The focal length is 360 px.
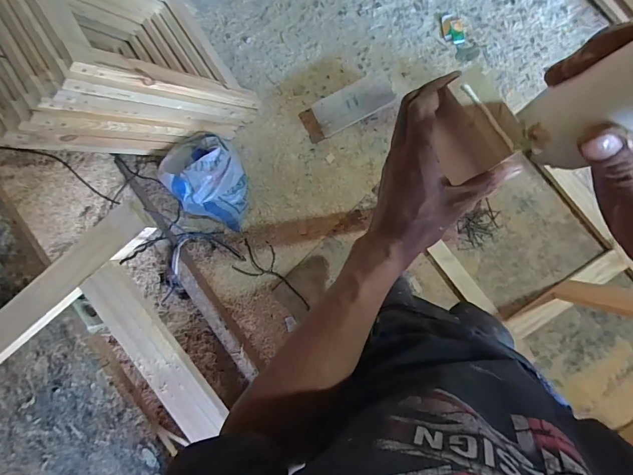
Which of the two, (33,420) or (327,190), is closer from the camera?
(33,420)

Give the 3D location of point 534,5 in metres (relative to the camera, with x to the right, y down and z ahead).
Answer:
(0.783, -0.833, 1.293)

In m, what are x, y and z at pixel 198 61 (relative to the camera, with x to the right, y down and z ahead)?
(-0.434, -0.643, 1.318)

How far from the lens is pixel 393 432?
0.712ft

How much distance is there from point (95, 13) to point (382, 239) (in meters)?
1.43

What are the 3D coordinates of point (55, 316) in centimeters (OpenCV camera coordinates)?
(-48.3, 14.7, 66.8)

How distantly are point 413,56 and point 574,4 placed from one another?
0.57m

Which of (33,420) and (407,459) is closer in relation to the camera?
(407,459)

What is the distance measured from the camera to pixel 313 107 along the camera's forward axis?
1.31 m

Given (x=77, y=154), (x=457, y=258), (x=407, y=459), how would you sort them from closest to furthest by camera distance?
1. (x=407, y=459)
2. (x=77, y=154)
3. (x=457, y=258)

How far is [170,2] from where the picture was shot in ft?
4.27

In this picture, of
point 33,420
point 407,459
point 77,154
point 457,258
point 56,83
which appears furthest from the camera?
point 457,258

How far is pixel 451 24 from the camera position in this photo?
1.31 meters

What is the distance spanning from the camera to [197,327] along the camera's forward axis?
1.31 meters

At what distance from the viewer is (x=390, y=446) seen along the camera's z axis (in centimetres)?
20.2

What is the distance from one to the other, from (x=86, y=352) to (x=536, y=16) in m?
1.70

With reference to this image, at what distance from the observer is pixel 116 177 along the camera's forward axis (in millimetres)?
1246

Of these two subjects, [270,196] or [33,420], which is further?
[270,196]

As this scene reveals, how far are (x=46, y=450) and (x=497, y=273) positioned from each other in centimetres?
136.4

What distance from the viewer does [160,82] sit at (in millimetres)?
1009

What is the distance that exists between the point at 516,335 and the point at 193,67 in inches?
60.41

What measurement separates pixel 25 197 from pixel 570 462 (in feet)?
4.33

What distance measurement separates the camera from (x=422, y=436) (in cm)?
21.4
